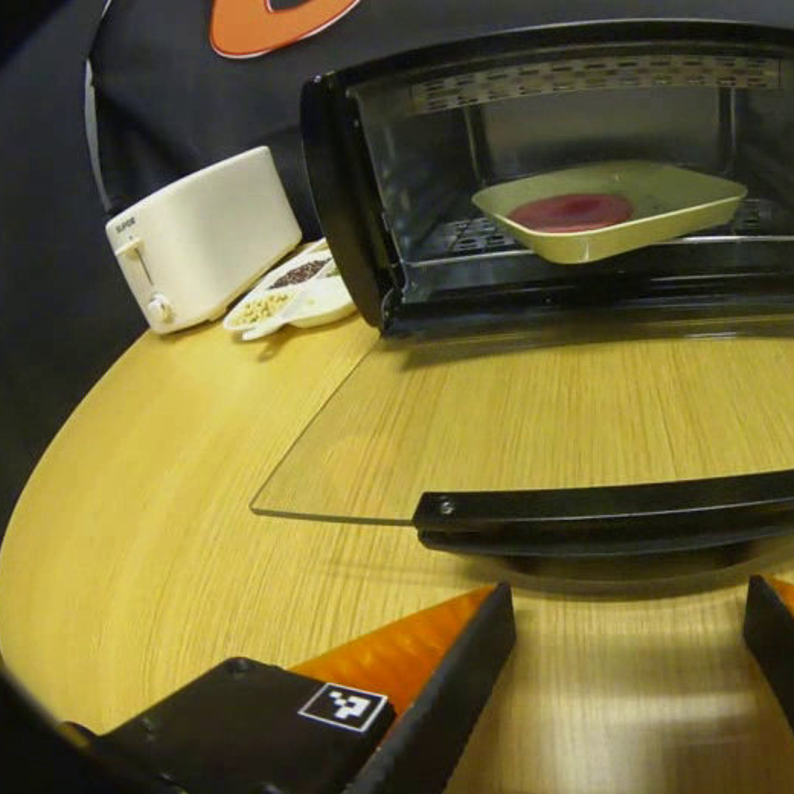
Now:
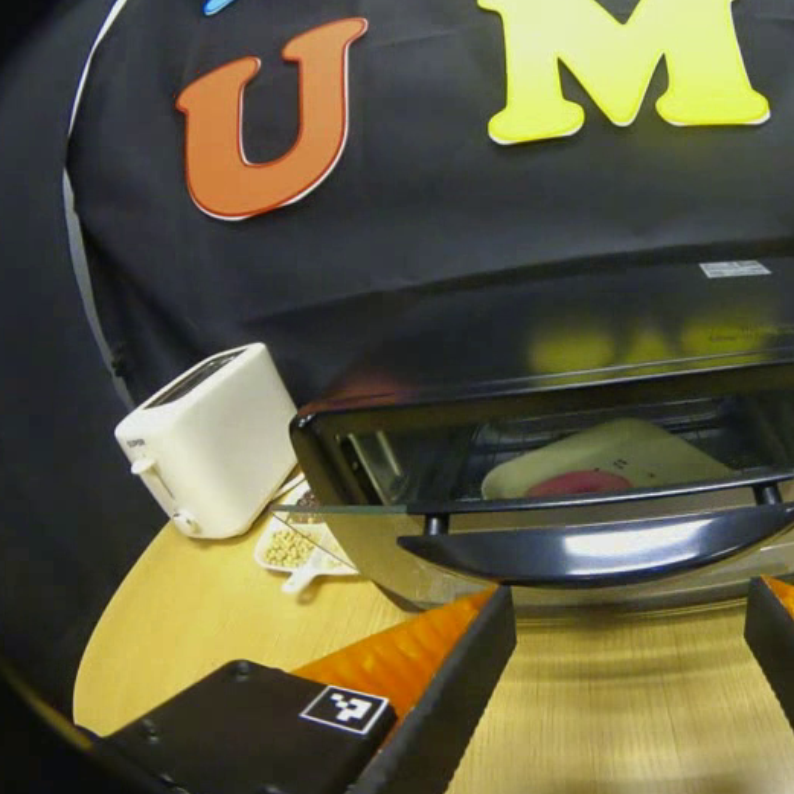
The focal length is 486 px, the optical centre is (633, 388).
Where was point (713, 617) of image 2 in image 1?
[716, 339]
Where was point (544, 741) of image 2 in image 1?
[506, 448]
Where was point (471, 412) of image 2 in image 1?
[491, 45]
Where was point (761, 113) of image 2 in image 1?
out of view
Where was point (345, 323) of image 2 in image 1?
hidden
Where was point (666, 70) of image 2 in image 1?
out of view
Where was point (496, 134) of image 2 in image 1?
out of view
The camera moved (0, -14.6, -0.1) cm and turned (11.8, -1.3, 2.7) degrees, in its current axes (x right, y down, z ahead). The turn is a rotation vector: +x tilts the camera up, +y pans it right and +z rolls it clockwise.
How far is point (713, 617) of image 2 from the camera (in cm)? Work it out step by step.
Match in image 1: (716, 339)
Lens distortion: too large to triangulate
Estimated depth ~ 27.2 cm
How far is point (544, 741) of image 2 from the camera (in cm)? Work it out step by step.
Match in image 1: (506, 448)
Lens distortion: too large to triangulate
Estimated depth ~ 19.7 cm
